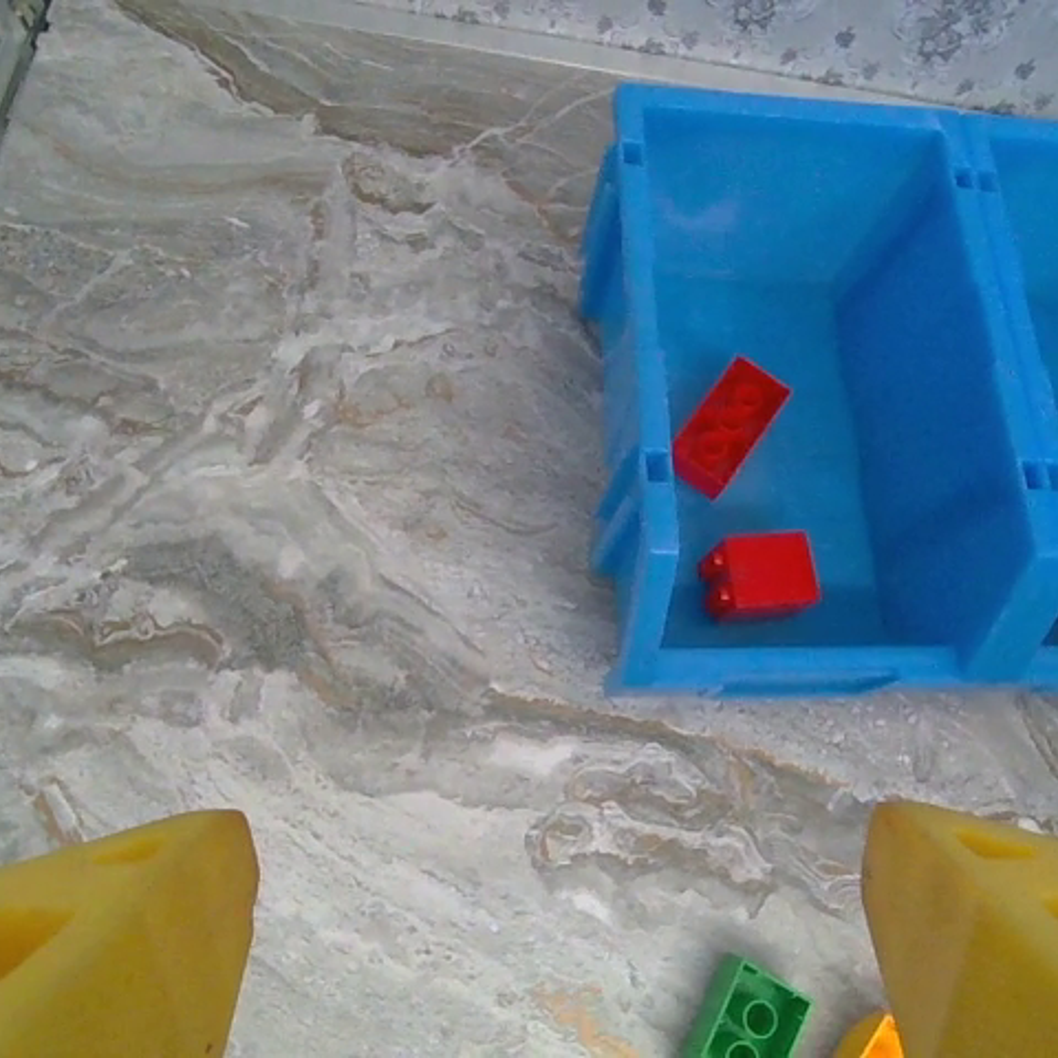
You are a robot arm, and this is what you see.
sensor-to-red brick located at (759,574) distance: 0.373 m
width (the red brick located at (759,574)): 0.048 m
